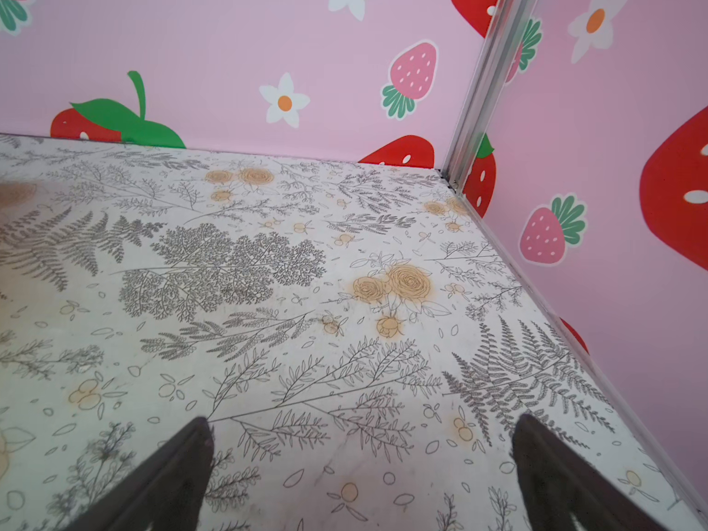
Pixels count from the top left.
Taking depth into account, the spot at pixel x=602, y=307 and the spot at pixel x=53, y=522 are 16 in apart.
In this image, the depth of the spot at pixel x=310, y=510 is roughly 6 in.
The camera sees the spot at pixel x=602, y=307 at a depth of 11 in.
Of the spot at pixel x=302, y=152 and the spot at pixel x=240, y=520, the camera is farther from the spot at pixel x=302, y=152.
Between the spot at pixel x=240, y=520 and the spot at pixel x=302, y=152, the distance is 16 in.
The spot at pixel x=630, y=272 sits 10 in from the camera.
